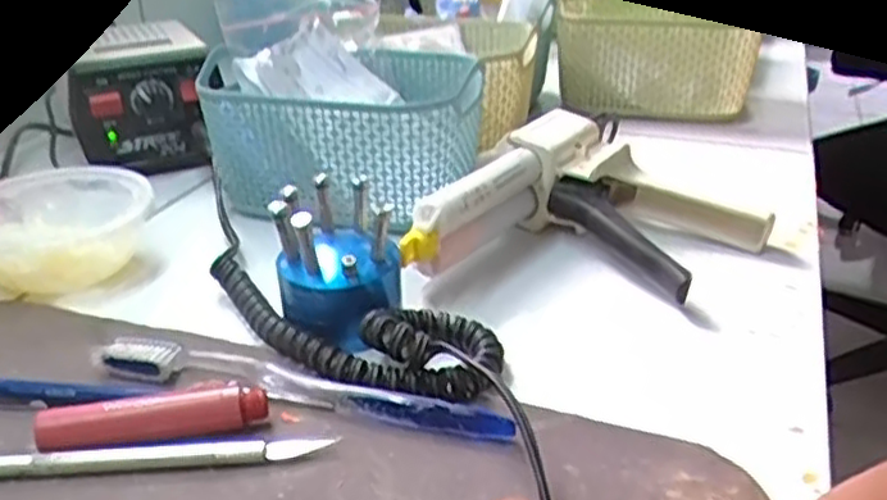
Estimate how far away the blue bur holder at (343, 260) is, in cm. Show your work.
Opposite edges: (359, 176), (359, 352)
Actual span across the line of sight ≈ 8.4 cm
Span in the image = 352 − 176 = 176 px
Focal length ≈ 830 px
Depth = focal length × actual span ÷ span in the image = 830 × 8.4 ÷ 176 = 39.6 cm
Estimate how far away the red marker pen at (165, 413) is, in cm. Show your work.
Opposite edges: (33, 436), (268, 401)
Actual span across the line of sight ≈ 9.4 cm
Span in the image = √((268 − 33)² + (436 − 401)²) = 238 px
Depth = focal length × actual span ÷ span in the image = 830 × 9.4 ÷ 238 = 32.8 cm
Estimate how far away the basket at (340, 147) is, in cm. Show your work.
Opposite edges: (206, 128), (479, 146)
Actual span across the line of sight ≈ 17.7 cm
Span in the image = √((479 − 206)² + (146 − 128)²) = 274 px
Depth = focal length × actual span ÷ span in the image = 830 × 17.7 ÷ 274 = 53.6 cm
